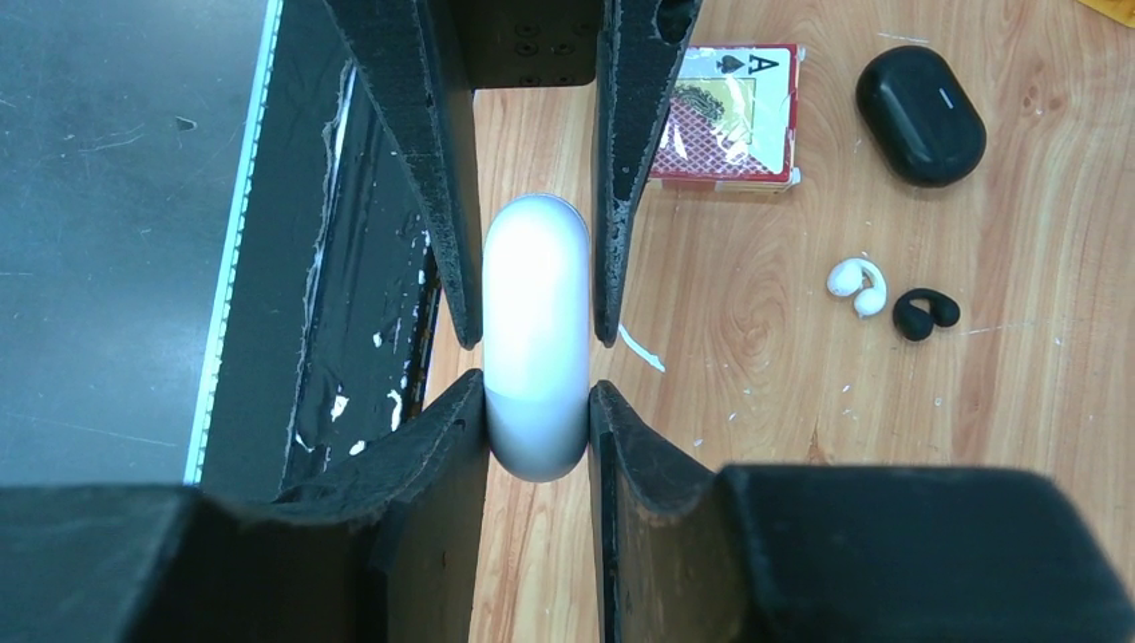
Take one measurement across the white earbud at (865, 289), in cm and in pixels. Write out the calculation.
True span: about 2.9 cm
Opposite edges: (838, 266), (884, 305)
Span in the image = sqrt((884 - 838)^2 + (305 - 266)^2) = 60 px
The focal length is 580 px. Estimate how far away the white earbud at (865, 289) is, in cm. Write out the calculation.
Depth = focal length * true span / span in the image = 580 * 2.9 / 60 = 28.0 cm
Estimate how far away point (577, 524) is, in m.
0.294
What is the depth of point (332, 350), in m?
0.323
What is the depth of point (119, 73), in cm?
35.9
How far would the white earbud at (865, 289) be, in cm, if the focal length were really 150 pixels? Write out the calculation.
Depth = focal length * true span / span in the image = 150 * 2.9 / 60 = 7.2 cm
